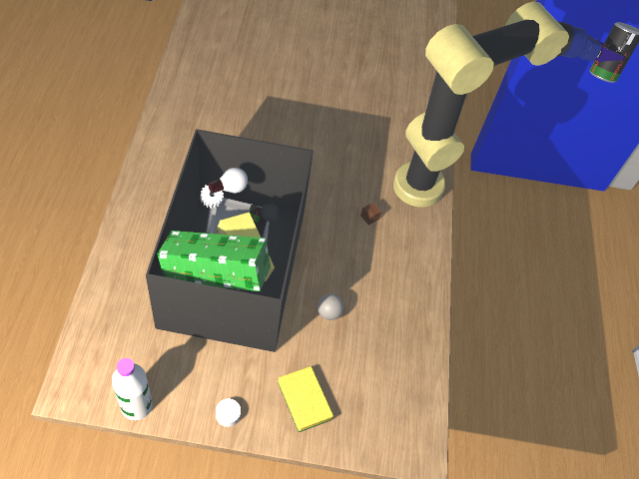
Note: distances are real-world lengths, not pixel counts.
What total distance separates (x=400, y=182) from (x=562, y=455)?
99.6cm

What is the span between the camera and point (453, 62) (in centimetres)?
139.5

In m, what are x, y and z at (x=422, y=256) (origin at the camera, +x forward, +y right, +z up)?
(1.678, 0.240, -0.041)

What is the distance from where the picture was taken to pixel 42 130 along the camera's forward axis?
260.5 centimetres

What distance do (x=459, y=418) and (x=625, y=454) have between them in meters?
0.489

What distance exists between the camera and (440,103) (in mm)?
1504

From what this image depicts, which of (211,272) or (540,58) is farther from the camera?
(540,58)

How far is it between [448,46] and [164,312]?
77.3 centimetres

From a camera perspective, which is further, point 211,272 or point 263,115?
point 263,115

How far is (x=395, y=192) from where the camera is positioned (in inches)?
69.64

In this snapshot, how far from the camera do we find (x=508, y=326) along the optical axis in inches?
92.48

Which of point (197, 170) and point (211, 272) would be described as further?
point (197, 170)

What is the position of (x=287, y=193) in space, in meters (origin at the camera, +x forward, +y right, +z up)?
(1.664, -0.076, 0.108)

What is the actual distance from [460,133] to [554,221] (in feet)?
1.631

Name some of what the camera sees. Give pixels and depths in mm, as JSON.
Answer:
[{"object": "sponge", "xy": [305, 399], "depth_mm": 1423}, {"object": "cube", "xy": [370, 214], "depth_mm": 1691}, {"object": "bottle", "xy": [132, 389], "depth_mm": 1273}, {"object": "bulb", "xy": [230, 182], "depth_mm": 1518}]

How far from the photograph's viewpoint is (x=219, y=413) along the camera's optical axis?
1.388 meters

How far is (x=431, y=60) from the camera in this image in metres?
1.449

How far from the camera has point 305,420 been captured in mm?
1399
